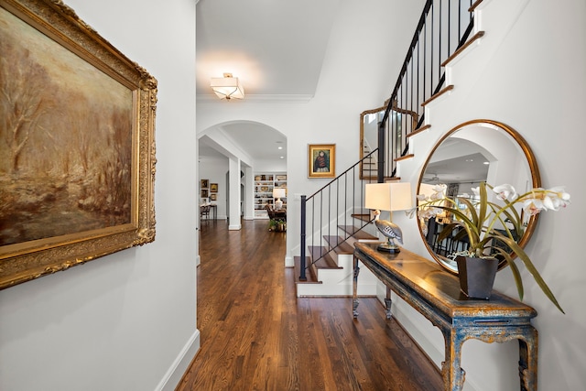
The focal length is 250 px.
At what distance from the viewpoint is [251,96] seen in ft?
13.3

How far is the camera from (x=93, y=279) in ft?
3.15

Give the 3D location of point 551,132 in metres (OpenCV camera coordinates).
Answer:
(1.09, -0.27, 1.05)

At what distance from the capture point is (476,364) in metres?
1.44

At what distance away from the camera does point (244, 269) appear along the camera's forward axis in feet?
13.4

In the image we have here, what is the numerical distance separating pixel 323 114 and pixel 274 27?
195 cm

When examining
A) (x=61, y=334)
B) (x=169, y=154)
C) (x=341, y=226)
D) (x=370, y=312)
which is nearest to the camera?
(x=61, y=334)

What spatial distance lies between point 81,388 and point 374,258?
1.84m

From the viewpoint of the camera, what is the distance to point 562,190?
0.86 m

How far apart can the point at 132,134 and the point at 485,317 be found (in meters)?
1.76

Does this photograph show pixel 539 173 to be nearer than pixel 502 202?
Yes

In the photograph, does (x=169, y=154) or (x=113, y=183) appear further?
(x=169, y=154)

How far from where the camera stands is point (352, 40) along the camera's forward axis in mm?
3959

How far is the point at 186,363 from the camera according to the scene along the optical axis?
5.72 ft

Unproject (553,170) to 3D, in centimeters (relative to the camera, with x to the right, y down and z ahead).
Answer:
(110, -10, 105)

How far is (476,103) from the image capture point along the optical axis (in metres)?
1.47

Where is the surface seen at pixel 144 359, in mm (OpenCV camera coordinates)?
(-757, 834, 1270)

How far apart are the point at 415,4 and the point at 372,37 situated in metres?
0.71

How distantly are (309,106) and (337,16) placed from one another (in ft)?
4.36

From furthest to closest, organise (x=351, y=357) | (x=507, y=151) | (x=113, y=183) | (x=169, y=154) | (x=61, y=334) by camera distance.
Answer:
(x=351, y=357), (x=169, y=154), (x=507, y=151), (x=113, y=183), (x=61, y=334)

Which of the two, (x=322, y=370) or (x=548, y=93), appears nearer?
(x=548, y=93)

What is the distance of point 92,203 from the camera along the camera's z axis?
35.8 inches

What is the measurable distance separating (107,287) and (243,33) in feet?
8.12
